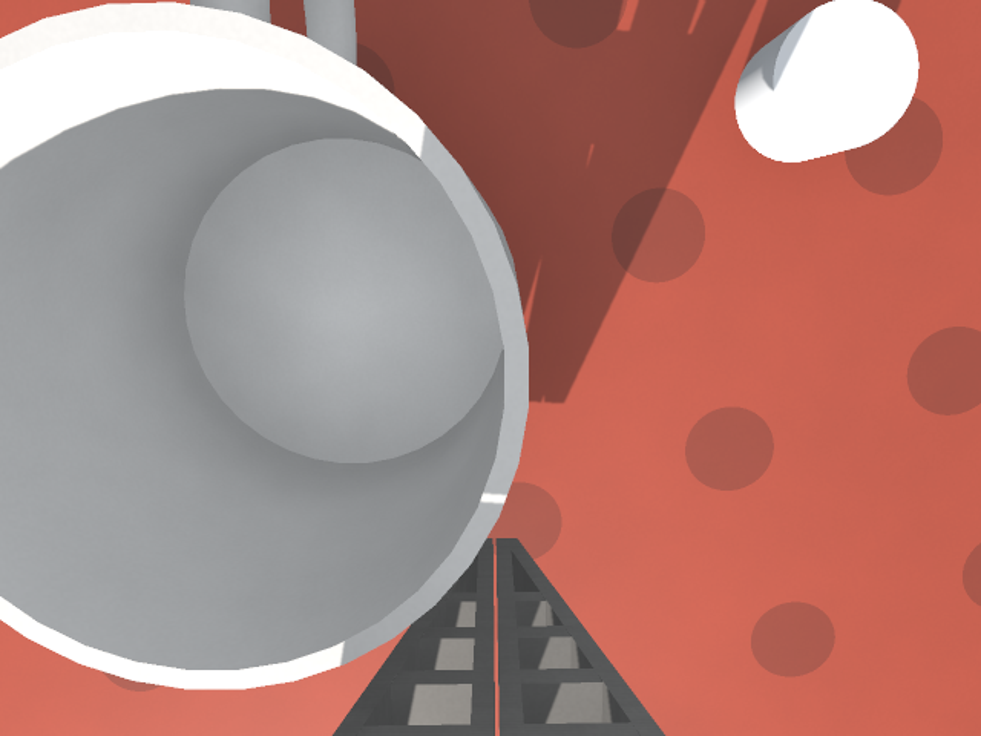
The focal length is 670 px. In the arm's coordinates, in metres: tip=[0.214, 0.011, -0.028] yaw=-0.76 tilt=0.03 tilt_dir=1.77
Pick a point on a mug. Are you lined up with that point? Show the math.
Mug: at (238, 347)
Spot straight below the gripper: (496, 528)
Offset right in the picture ~ -0.066 m
Offset up in the picture ~ 0.050 m
Picture right, in the arm's axes = (cos(yaw), sin(yaw)) = (cos(-0.76), sin(-0.76)) = (0.725, -0.689)
Picture up, in the arm's axes = (-sin(yaw), cos(yaw)) = (0.689, 0.725)
Move = offset right * picture right + offset up * picture up = -0.066 * (0.725, -0.689) + 0.050 * (0.689, 0.725) = (-0.013, 0.082) m
Target = tip + move = (0.214, 0.011) + (-0.013, 0.082) = (0.201, 0.093) m
Distance to move = sqrt((-0.013)**2 + 0.082**2) = 0.083 m
Lined up (within 0.02 m)? 0.083 >= 0.02, so no
